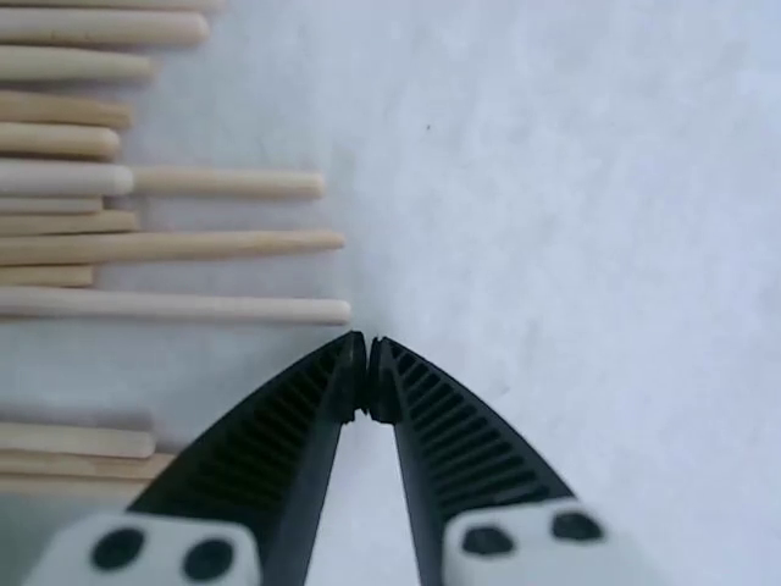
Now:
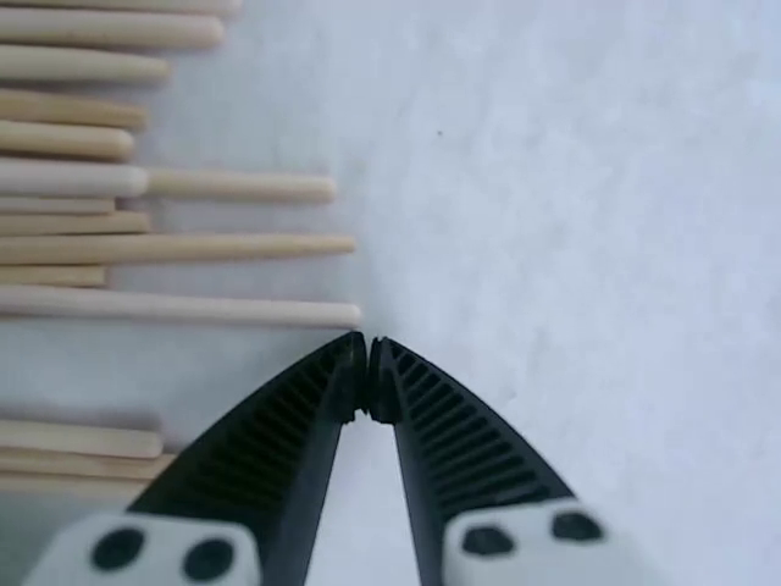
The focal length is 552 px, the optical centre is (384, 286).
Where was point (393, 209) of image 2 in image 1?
[383, 204]
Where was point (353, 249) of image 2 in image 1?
[343, 245]
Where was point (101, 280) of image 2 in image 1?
[90, 279]
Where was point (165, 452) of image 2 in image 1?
[158, 452]
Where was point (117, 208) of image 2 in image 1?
[105, 207]
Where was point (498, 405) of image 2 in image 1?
[493, 400]
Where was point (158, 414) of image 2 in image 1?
[150, 414]
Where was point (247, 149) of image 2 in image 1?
[234, 146]
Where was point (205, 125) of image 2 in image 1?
[192, 122]
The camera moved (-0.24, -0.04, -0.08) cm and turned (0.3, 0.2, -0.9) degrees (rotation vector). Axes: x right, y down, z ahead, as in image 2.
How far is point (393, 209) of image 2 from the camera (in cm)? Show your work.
Match in image 1: (383, 204)
Lens distortion: small
Without the rotation = (383, 204) rotated by (-0.3, -0.2, 0.9) degrees = (382, 207)
Disparity in x = 382 − 393 = -11 px
Pixels from centre = 382 − 384 = -2 px
Depth = (focal length × move right − pixels from centre × move ahead) / disparity = (552 × (-0.24) − (-2) × (-0.08)) / (-11) = (-132.48 − 0.16) / (-11) = -132.64 / (-11) = 12.1 cm
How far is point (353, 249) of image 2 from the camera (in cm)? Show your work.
Match in image 1: (343, 245)
Lens distortion: small
Without the rotation = (343, 245) rotated by (-0.3, -0.2, 0.9) degrees = (342, 247)
Disparity in x = 342 − 353 = -11 px
Pixels from centre = 342 − 384 = -42 px
Depth = (focal length × move right − pixels from centre × move ahead) / disparity = (552 × (-0.24) − (-42) × (-0.08)) / (-11) = (-132.48 − 3.36) / (-11) = -135.84 / (-11) = 12.3 cm
